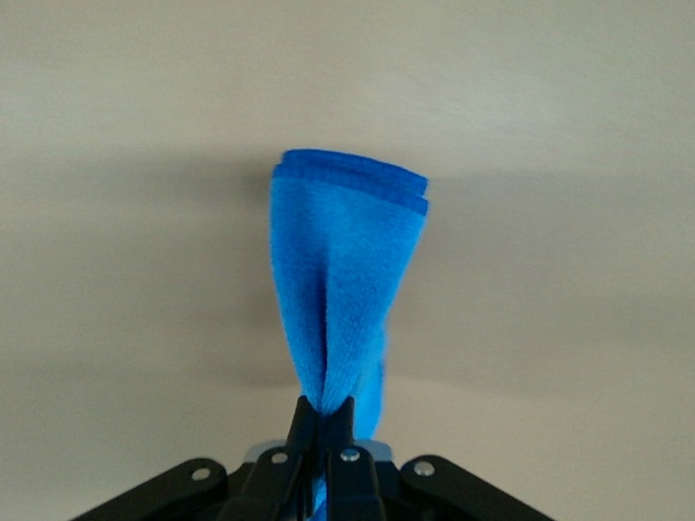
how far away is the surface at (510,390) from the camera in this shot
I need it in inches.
12.2 inches
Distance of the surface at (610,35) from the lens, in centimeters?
25.0 centimeters
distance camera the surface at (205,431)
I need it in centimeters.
33.1 centimeters
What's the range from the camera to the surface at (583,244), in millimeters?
281 millimeters
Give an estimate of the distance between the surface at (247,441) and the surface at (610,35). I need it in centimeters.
35.6 centimeters
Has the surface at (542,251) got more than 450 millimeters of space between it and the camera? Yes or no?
No
